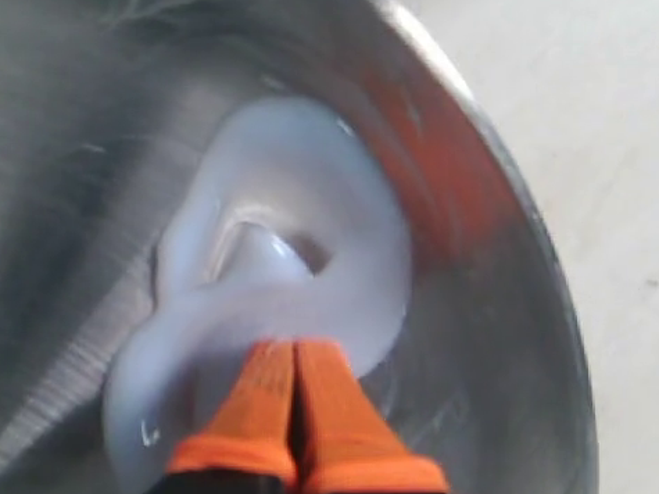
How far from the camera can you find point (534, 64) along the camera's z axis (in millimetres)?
133

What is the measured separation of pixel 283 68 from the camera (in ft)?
0.38

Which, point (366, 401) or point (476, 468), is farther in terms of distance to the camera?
point (476, 468)

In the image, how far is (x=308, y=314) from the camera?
0.13m

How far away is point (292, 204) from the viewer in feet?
0.40

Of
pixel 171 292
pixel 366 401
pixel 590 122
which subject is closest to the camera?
pixel 366 401

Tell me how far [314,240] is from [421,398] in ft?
0.13

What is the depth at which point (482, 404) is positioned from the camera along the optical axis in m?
0.14

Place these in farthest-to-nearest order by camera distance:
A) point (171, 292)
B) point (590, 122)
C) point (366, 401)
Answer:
1. point (590, 122)
2. point (171, 292)
3. point (366, 401)

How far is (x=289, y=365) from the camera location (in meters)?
0.10

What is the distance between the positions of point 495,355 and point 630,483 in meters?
0.05

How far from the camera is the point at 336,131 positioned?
12.0 centimetres

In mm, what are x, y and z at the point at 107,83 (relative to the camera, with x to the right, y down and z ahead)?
(-36, -27, 109)

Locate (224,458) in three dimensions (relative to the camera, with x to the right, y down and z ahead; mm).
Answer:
(-12, 24, 80)

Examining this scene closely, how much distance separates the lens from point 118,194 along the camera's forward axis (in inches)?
4.49

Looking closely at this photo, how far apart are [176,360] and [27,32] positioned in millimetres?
60

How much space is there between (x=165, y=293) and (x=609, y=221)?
92mm

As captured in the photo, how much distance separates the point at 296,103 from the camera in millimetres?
117

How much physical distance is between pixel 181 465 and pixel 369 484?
0.069 feet

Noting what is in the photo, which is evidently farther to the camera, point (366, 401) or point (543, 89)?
point (543, 89)

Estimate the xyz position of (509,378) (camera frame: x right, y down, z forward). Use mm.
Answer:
(36, 26, 140)

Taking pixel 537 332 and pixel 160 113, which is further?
pixel 537 332
